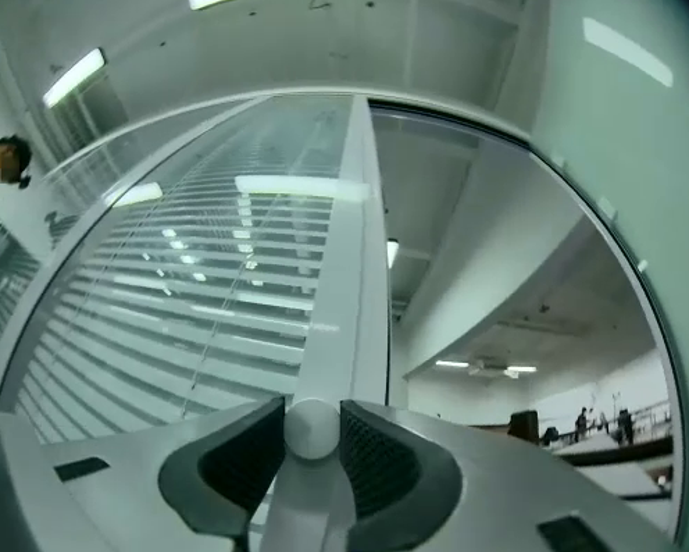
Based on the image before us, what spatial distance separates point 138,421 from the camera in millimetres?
91

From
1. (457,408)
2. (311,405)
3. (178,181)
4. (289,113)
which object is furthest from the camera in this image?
(457,408)

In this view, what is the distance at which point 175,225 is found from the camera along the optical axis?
0.209m

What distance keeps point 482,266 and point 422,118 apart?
179.7 cm

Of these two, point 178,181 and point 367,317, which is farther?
point 178,181

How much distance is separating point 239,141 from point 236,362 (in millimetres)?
485

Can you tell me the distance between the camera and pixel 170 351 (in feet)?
0.417

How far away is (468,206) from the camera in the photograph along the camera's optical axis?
2.477 m

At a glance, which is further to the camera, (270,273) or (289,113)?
(289,113)

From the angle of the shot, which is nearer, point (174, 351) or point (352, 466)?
point (352, 466)

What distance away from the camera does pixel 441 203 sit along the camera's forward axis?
277.1 cm

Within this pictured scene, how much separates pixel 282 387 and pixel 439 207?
125.18 inches

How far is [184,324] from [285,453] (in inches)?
5.00

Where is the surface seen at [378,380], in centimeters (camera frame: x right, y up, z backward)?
(2.1, -6.0, -11.4)

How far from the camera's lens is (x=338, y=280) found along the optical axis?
15.4 centimetres

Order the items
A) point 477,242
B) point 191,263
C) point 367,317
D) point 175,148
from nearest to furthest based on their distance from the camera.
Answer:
point 367,317
point 191,263
point 175,148
point 477,242

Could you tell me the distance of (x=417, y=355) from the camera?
10.922 ft

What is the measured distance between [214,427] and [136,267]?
220 millimetres

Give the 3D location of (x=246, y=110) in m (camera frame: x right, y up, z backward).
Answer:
(-0.326, 0.608, -0.605)

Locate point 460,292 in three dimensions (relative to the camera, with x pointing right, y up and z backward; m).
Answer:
(1.432, -0.185, -2.480)

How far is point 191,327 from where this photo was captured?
5.45 inches

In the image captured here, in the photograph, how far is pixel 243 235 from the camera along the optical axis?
0.208m

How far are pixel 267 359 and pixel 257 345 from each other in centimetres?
1.3
